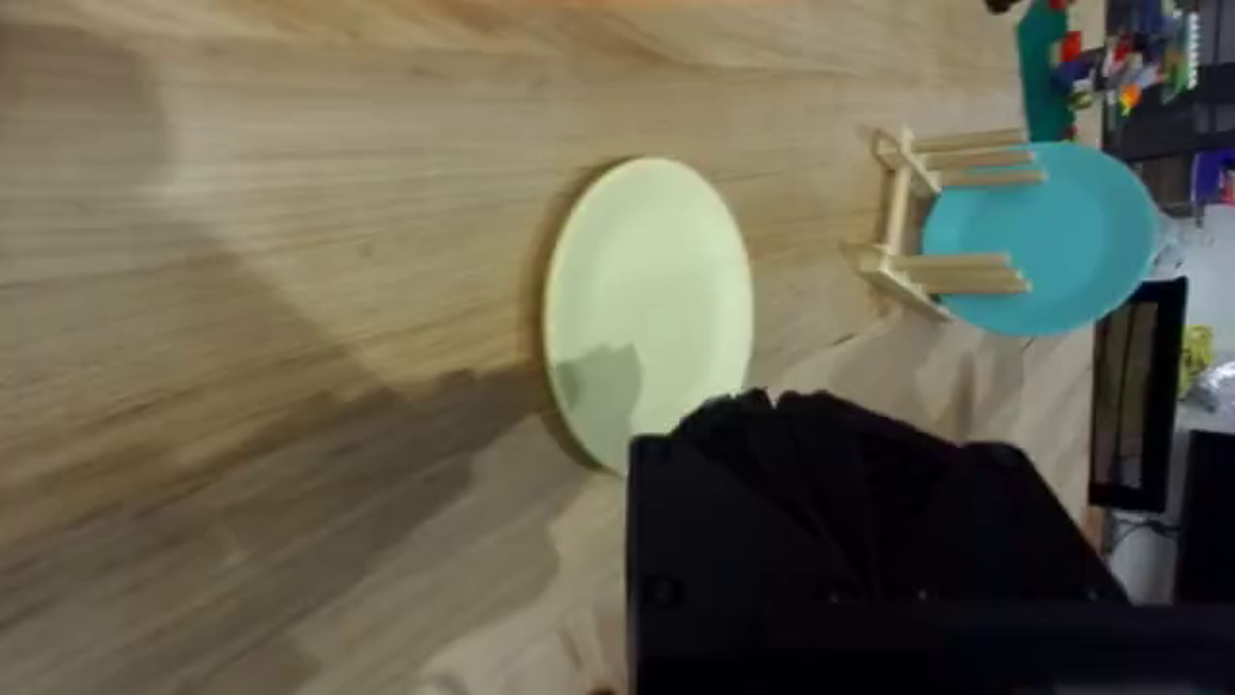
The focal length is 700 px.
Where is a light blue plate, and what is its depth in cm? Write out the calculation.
Pixel: (1073, 222)
Endpoints: (1012, 185), (1086, 323)
Apparent size = √((1086 − 1012)² + (323 − 185)²) = 157 px
Physical size ≈ 8.9 cm
Depth = focal length × physical size / apparent size = 700 × 8.9 / 157 = 39.7 cm
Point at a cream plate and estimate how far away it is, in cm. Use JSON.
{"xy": [649, 302], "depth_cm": 25.8}
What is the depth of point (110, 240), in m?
0.138
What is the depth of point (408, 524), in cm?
19.0
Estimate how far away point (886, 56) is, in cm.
40.0
